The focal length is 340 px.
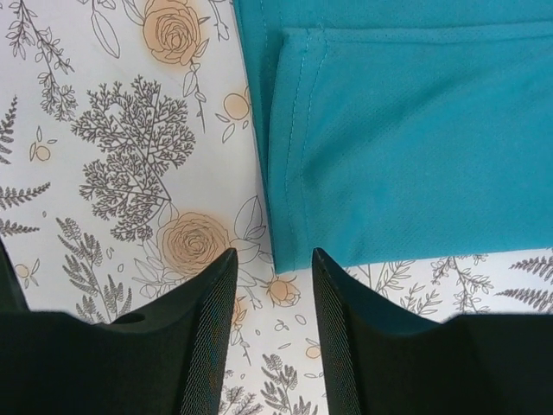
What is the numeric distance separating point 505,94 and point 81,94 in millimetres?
200

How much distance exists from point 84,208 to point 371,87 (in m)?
0.16

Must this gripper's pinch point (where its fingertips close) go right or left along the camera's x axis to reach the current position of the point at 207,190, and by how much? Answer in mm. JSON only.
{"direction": "left", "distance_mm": 34}

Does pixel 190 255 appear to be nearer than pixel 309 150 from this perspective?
No

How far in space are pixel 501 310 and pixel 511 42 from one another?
0.14 m

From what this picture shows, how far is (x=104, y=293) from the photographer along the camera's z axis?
7.78 inches

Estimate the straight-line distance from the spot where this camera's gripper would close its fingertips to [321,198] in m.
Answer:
0.04

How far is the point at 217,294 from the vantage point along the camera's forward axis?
10.0cm

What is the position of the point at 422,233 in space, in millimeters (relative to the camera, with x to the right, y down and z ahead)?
(78, 12, 180)

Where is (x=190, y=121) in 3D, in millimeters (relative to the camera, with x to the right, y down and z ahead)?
(-42, -44, 165)

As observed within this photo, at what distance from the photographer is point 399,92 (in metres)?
0.16

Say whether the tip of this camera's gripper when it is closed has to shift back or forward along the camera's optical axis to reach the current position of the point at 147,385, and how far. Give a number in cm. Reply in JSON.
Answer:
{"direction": "back", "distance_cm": 9.4}

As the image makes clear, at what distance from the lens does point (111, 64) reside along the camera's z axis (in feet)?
0.51

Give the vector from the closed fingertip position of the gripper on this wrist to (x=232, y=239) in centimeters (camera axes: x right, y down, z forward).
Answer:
(-2.3, -0.4, 3.6)

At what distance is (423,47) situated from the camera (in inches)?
5.85

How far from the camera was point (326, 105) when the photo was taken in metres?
0.16

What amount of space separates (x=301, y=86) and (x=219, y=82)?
0.04 metres

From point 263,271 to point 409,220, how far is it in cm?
8.3

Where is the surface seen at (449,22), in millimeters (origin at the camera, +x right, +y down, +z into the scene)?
(76, -83, 147)

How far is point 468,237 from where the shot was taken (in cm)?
18.0

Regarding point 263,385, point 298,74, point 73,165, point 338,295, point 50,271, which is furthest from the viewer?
point 263,385

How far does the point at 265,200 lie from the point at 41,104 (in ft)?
0.39

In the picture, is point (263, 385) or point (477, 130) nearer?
point (477, 130)

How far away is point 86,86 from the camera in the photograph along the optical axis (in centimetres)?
16.0

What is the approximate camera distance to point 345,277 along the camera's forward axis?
10.6cm

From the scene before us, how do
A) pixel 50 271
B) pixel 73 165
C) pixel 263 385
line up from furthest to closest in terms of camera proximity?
pixel 263 385 > pixel 50 271 > pixel 73 165
